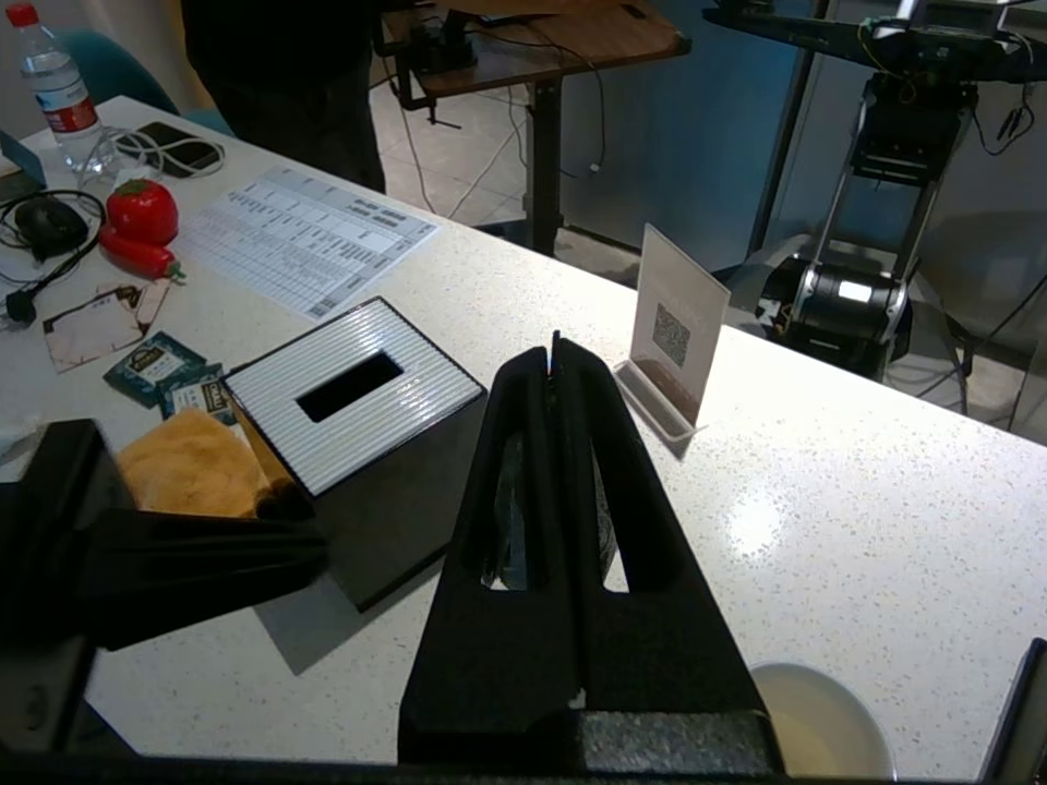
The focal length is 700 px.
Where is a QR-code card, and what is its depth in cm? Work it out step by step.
Location: (158, 361)
Endpoints: (124, 393), (182, 346)
Size in pixels = √((182 − 124)² + (393 − 346)²) = 75 px
Actual size ≈ 7.4 cm
Distance = focal length × actual size ÷ size in pixels = 700 × 7.4 ÷ 75 = 69.1 cm
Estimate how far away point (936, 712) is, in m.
0.45
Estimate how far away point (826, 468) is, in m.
0.59
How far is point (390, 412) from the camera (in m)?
0.45
